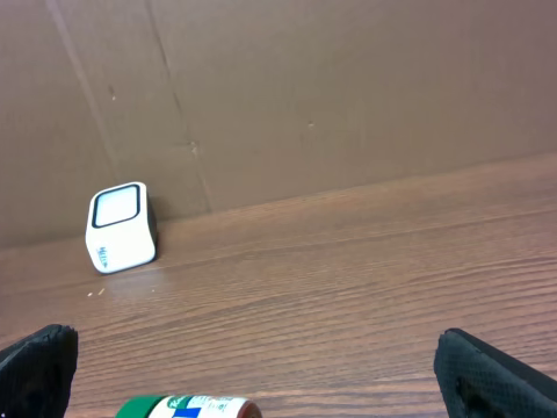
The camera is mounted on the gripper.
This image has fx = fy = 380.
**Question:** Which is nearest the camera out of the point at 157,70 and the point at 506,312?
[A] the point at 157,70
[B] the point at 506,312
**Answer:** B

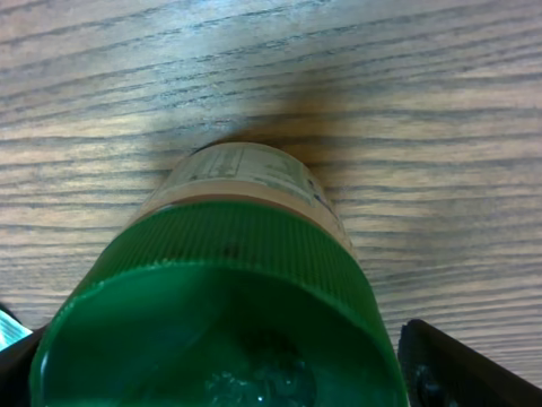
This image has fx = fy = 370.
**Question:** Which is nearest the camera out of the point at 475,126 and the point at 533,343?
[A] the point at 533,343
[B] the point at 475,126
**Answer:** B

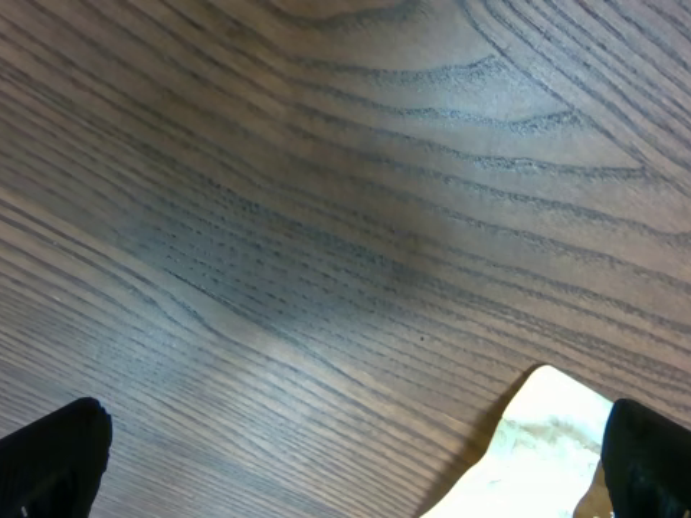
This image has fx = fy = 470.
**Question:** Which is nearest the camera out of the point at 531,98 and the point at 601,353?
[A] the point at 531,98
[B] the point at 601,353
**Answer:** A

